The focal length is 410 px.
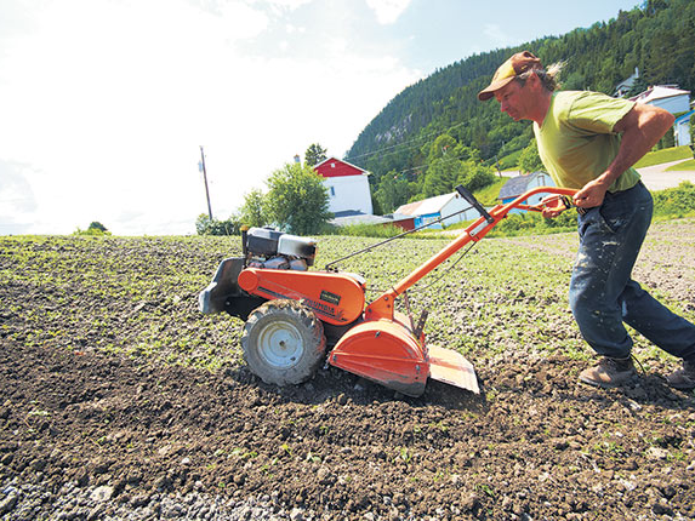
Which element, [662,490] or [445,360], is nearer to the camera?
[662,490]

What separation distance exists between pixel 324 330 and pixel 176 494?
1.58 metres

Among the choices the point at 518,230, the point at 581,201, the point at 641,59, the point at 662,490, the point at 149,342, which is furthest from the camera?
the point at 641,59

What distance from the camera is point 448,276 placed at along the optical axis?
6998 millimetres

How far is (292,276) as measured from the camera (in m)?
3.34

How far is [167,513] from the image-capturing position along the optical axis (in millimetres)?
2067

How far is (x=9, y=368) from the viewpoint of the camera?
3445 mm

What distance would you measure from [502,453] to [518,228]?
25.6 m

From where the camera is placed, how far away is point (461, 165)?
69.2 metres

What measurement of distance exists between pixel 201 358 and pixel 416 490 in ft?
8.23

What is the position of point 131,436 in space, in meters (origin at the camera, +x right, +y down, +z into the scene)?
(-1.41, 1.16, 2.70)

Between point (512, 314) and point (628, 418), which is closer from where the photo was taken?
point (628, 418)

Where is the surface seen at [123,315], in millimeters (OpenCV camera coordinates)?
(-2681, 658, 4926)

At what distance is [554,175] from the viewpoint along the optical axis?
296 centimetres

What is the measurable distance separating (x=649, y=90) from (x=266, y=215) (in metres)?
67.6

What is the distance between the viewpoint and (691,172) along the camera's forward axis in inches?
1425

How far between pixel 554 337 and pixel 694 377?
1.21 metres

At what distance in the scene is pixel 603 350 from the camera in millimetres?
2876

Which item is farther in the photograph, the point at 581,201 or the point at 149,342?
the point at 149,342

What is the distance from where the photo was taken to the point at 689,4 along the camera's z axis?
256 feet

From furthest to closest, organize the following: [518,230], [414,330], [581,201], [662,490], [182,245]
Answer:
[518,230] > [182,245] > [414,330] > [581,201] > [662,490]

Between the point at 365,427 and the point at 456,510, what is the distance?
2.65ft

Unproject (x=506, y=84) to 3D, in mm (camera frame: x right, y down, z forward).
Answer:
(1032, -1147, 2691)
